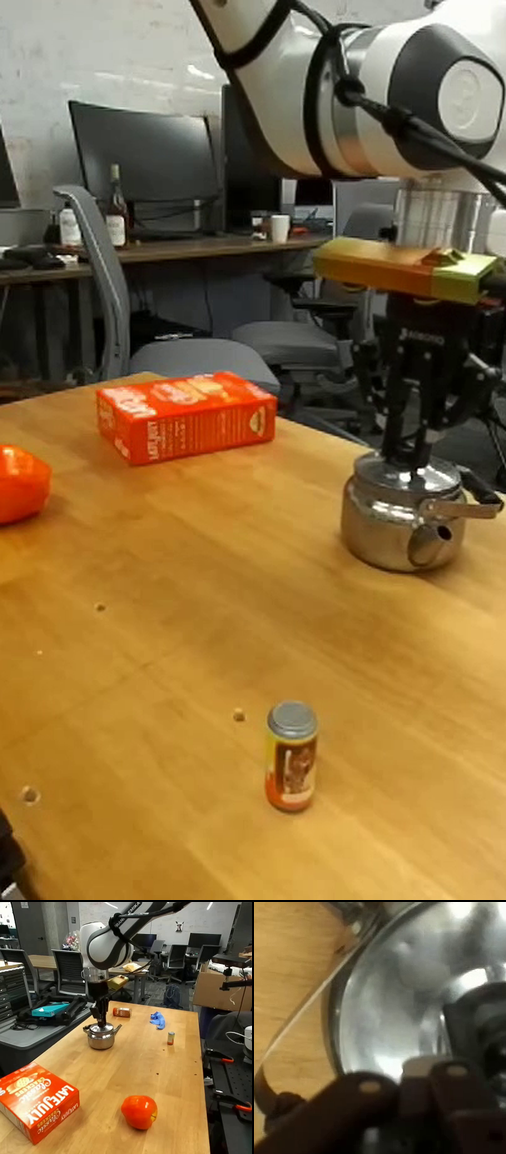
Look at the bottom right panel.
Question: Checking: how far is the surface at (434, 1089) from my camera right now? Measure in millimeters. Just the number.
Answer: 121

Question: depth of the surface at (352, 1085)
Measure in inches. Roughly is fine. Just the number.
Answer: 5

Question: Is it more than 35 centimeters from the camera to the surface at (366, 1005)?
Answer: No

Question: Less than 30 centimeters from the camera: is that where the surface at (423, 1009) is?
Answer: Yes

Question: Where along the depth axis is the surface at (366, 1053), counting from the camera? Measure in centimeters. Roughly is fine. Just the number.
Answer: 17

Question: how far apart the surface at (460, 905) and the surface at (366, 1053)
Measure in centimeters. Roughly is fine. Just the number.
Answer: 5

